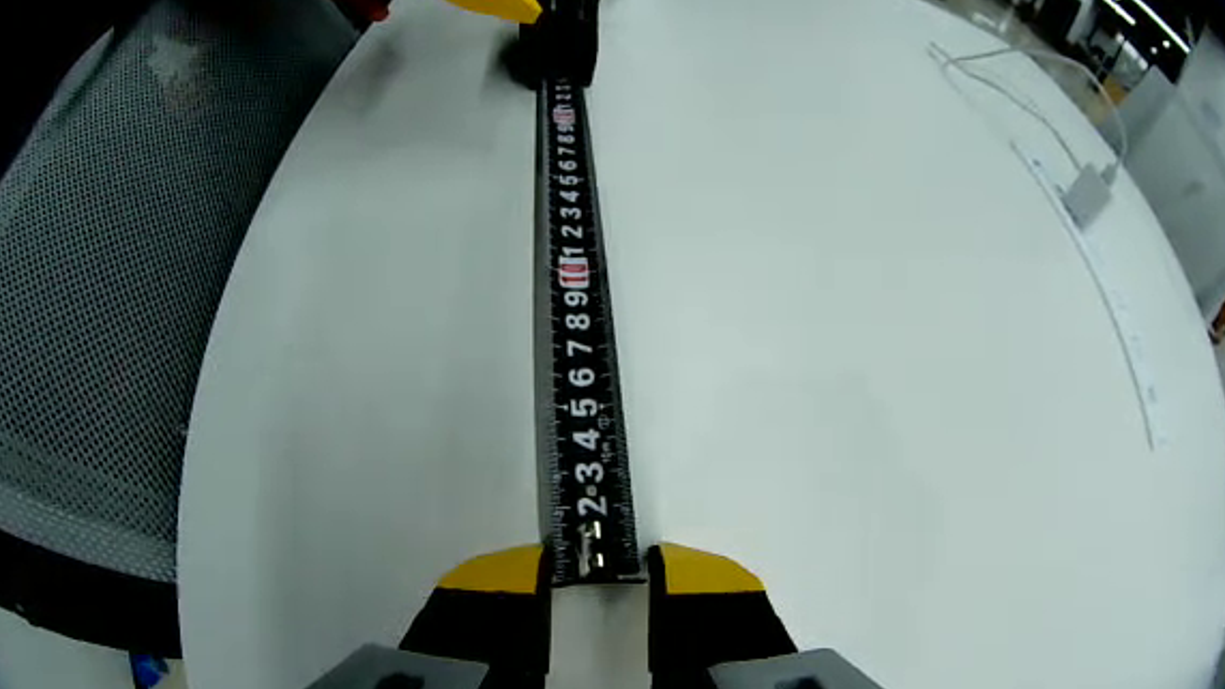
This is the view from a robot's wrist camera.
Q: what is distance of the black tape measure to the camera
Answer in a sentence.
A: The black tape measure has a depth from the camera of 12.6 cm.
Q: Tell me the width of the black tape measure in the real world. Answer in a sentence.
A: The width of the black tape measure is 2.5 cm.
